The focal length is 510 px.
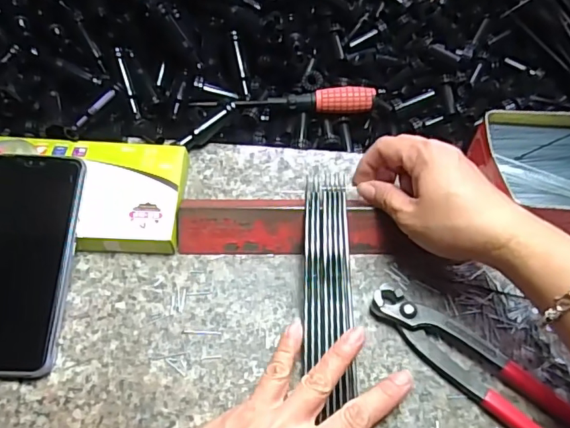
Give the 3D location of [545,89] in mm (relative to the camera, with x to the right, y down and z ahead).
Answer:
(230, -110, 461)

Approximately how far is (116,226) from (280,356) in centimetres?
15.3

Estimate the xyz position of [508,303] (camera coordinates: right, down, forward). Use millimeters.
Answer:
(164, 66, 382)

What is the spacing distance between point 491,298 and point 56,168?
1.106 ft

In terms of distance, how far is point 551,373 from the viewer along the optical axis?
0.360 meters

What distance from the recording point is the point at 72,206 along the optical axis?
14.39 inches

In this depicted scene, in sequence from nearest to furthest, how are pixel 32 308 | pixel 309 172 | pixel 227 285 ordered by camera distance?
pixel 32 308
pixel 227 285
pixel 309 172

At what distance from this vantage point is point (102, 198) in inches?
15.06

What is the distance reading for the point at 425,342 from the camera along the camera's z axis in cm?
35.5

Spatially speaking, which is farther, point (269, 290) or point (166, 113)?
point (166, 113)

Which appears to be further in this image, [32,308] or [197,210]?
[197,210]

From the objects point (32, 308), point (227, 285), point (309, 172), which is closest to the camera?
point (32, 308)

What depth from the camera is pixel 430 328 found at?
35.9 cm

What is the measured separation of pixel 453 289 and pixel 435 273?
0.057 ft

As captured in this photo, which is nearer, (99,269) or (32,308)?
(32,308)

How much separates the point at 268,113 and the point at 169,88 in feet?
0.316

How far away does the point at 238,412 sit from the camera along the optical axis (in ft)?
0.998

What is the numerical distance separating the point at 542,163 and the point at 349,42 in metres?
0.199

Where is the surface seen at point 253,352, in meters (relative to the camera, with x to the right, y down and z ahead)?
(-0.022, 0.094, 0.350)

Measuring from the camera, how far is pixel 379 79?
478mm

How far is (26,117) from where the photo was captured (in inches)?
16.90

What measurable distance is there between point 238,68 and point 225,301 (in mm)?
224

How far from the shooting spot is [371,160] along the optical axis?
1.251 ft
